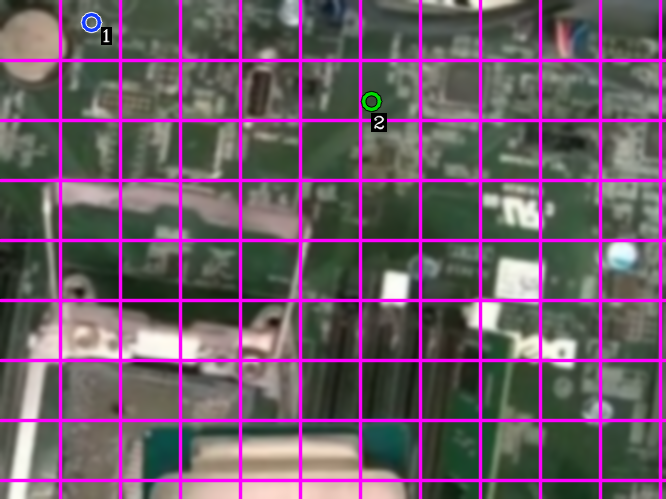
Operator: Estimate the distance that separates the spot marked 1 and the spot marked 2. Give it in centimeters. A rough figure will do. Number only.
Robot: 8
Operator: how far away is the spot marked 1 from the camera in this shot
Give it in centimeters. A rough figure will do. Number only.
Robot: 26
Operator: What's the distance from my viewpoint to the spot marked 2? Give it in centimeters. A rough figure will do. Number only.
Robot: 27
